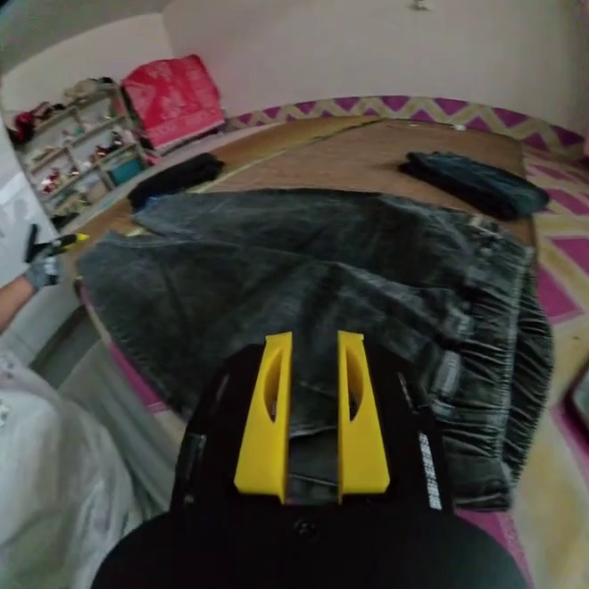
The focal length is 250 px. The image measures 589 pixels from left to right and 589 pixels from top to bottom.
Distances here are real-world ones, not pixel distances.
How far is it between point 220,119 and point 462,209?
3357 mm

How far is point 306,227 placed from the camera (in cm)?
50.5

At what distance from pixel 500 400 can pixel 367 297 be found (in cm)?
19.8

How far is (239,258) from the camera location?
482 millimetres

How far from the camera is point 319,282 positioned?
1.208ft

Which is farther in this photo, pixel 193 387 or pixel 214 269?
pixel 214 269

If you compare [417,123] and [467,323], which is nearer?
[467,323]

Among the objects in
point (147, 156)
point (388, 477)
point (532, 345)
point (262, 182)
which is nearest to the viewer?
point (388, 477)

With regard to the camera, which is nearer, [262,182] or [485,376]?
[485,376]

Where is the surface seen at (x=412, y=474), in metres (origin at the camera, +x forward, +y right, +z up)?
(0.051, 0.031, -0.046)

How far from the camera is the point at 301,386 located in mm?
266

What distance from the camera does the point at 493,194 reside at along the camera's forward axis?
444 millimetres

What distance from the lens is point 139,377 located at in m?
0.35

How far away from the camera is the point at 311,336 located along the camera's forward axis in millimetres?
307

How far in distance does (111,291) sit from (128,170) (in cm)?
298.1

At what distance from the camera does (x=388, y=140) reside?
106.3 centimetres

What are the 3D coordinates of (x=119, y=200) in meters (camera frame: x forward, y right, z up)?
(1.460, -1.184, 0.673)

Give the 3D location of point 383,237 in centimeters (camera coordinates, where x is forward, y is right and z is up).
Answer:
(41.3, 14.8, 10.0)

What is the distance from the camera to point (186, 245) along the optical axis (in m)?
0.59

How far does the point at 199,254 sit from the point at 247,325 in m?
0.27

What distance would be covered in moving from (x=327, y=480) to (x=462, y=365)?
176 mm

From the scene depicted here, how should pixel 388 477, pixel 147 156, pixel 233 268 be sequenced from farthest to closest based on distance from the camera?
pixel 147 156
pixel 233 268
pixel 388 477

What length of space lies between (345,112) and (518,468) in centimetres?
257.4
